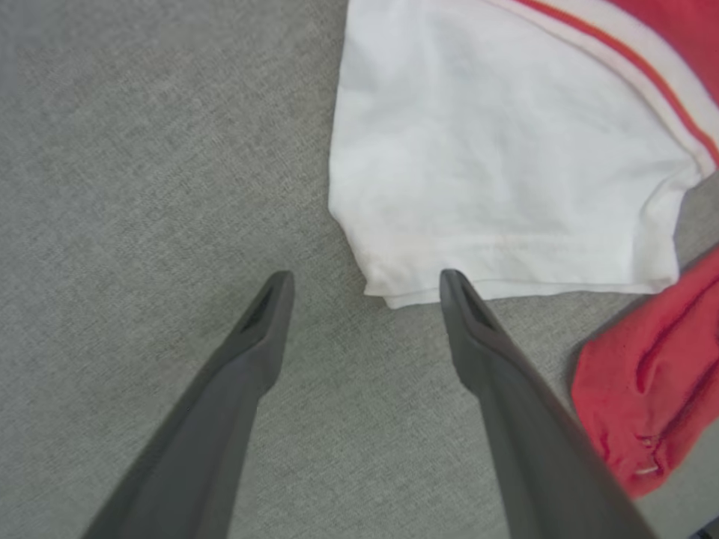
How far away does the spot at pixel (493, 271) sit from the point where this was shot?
13.7 cm
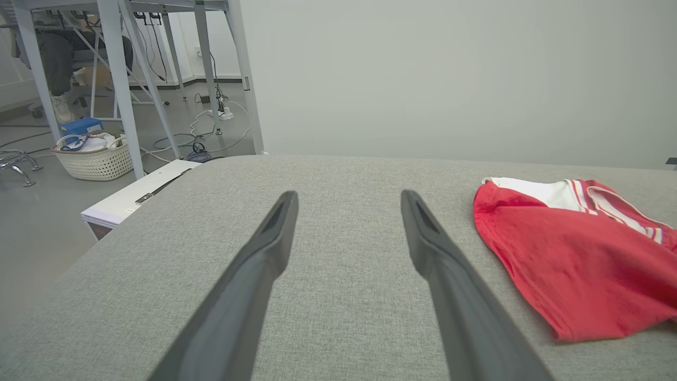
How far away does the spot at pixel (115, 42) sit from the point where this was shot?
79.5 cm
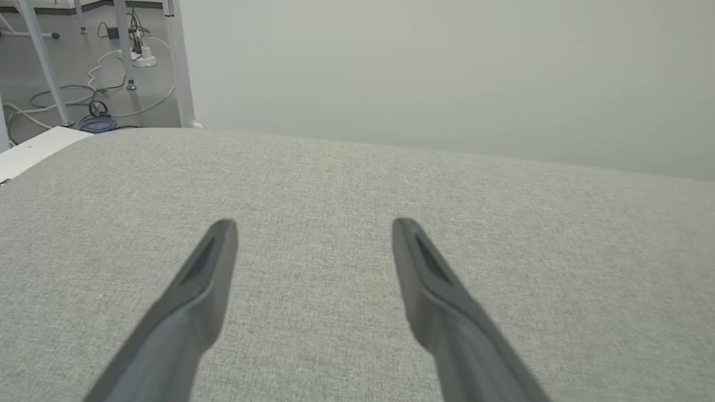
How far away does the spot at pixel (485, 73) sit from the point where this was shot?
60.7 cm
